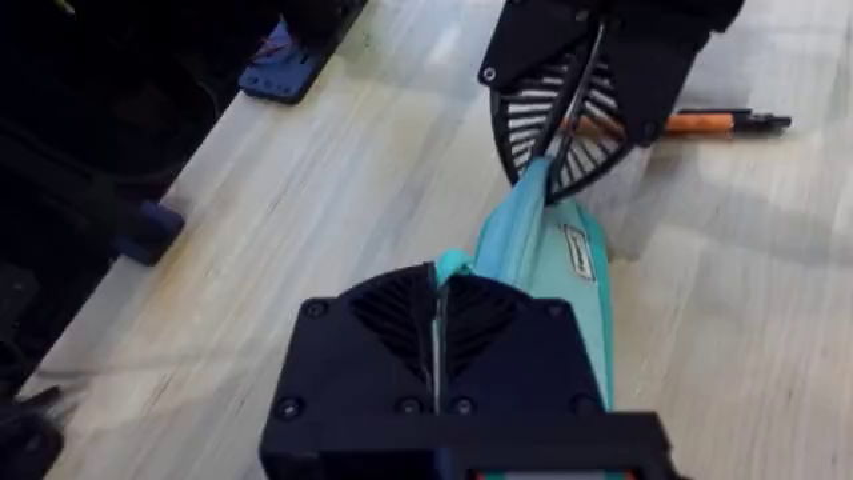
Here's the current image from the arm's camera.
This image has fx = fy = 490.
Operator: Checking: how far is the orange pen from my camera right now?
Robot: The orange pen sits 32.0 cm from the camera.
